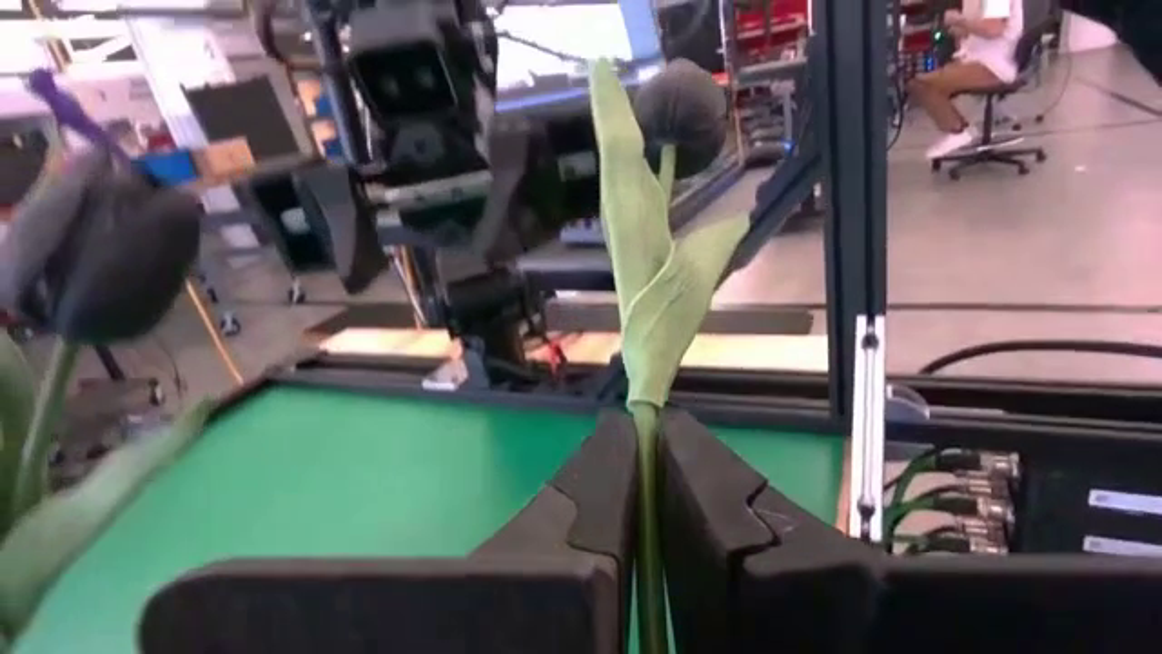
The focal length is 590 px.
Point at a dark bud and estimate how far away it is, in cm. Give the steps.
Pixel: (98, 247)
Opposite edges: (57, 333), (137, 172)
Span in pixels = √((137 - 57)² + (333 - 172)²) = 180 px
Physical span ≈ 4.2 cm
Depth = focal length × physical span / span in pixels = 590 × 4.2 / 180 = 13.8 cm
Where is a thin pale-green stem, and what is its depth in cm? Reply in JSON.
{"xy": [650, 584], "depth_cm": 8.7}
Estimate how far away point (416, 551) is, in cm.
44.0
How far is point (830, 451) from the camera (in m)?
0.458
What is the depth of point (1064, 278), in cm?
231.9
